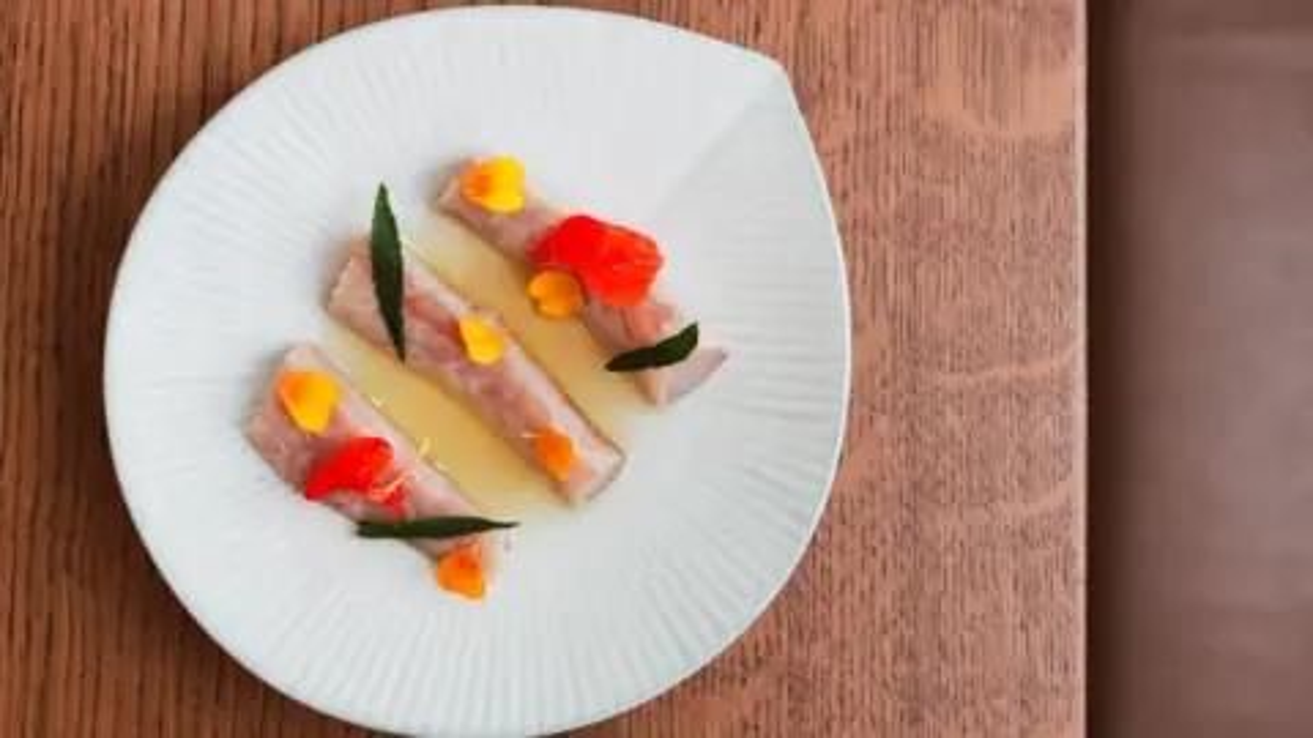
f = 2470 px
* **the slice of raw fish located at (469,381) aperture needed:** 27 mm.
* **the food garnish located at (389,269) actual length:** 55 mm.
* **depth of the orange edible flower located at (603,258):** 782 mm.
